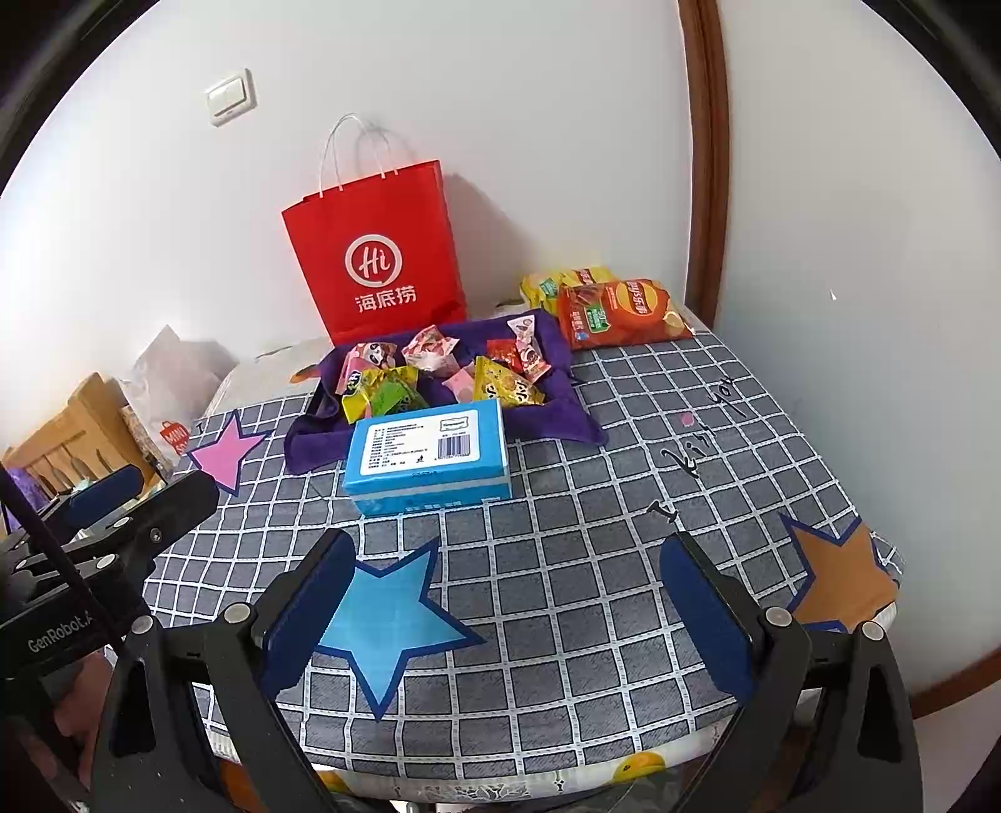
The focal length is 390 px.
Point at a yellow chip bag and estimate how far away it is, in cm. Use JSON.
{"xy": [498, 382], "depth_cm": 42.4}
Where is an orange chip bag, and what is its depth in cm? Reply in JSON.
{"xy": [630, 311], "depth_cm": 51.4}
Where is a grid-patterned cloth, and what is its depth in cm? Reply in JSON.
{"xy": [589, 670], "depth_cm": 24.3}
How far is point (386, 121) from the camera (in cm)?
44.0
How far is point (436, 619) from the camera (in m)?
0.283
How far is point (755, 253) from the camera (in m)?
0.520
